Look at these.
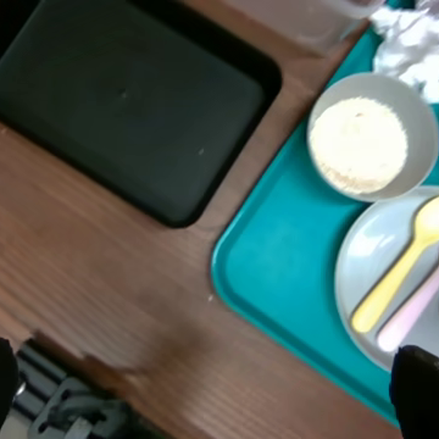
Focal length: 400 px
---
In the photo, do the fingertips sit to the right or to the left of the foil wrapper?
left

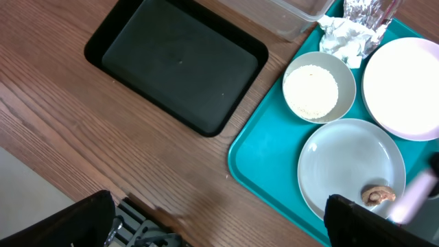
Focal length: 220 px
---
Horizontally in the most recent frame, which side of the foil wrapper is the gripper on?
left

